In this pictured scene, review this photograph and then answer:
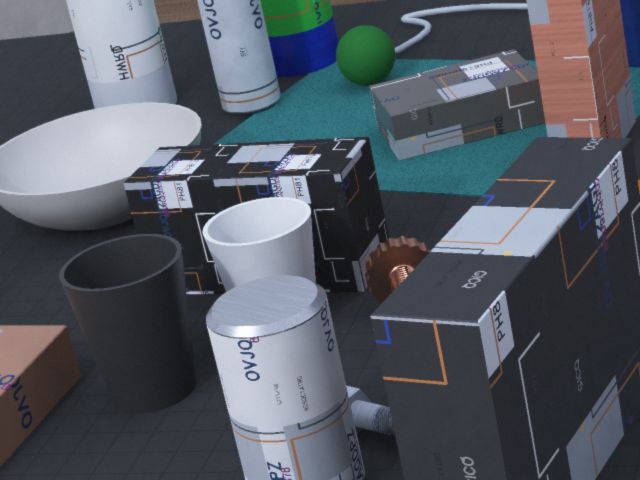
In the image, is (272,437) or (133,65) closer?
(272,437)

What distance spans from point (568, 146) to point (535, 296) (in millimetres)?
141

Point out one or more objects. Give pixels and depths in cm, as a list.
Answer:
- can (284,381): 96.5 cm

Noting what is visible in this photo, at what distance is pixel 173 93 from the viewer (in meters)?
1.680

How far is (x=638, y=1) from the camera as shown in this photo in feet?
4.904

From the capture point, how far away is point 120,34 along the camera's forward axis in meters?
1.626

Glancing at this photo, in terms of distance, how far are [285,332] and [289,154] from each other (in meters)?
0.324

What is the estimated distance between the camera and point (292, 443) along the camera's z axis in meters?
0.980

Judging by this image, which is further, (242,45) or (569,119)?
(242,45)

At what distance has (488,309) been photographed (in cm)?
85.9

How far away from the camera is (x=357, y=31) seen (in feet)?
5.239

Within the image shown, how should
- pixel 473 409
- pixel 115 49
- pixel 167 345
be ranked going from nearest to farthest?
pixel 473 409 → pixel 167 345 → pixel 115 49

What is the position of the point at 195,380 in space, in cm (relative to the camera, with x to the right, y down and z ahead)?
(-8.0, 9.0, 117.3)

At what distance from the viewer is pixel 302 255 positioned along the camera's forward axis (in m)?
1.177

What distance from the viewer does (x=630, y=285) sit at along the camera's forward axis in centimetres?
101.8

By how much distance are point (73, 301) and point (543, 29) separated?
0.412 meters

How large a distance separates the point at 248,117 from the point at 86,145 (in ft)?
0.506

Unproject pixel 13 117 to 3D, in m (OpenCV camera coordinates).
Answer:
(-0.291, -0.116, 1.738)
